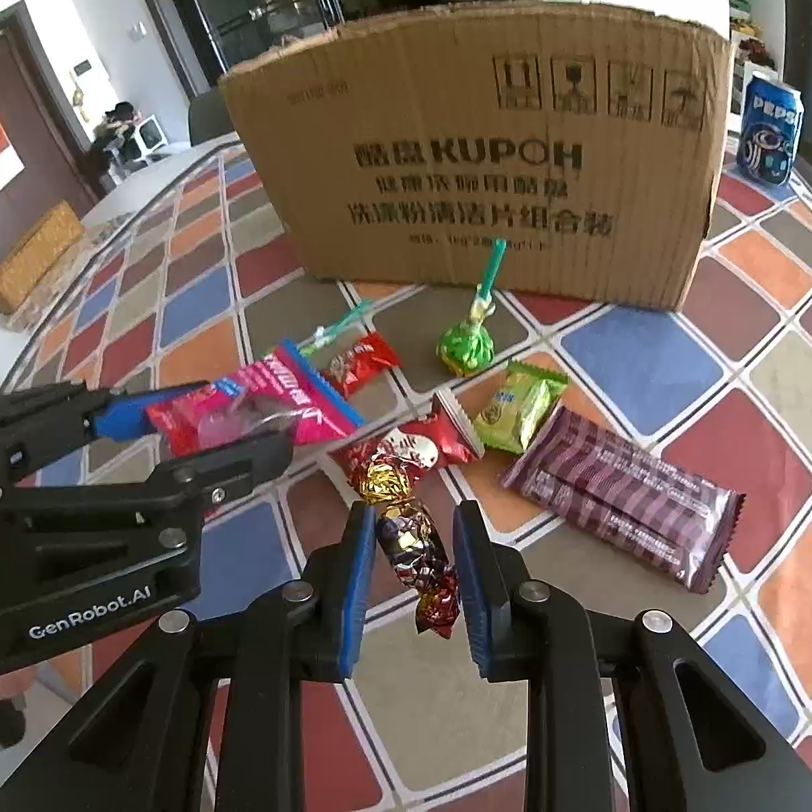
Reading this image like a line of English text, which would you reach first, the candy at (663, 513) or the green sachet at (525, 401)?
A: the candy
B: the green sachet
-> B
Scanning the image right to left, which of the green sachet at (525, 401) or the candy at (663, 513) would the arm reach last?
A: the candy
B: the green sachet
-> B
